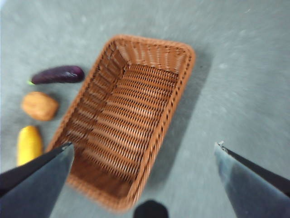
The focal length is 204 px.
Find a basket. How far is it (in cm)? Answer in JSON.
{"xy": [126, 118], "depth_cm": 39.8}
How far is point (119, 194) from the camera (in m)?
0.295
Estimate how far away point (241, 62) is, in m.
0.386
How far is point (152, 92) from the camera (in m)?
0.404
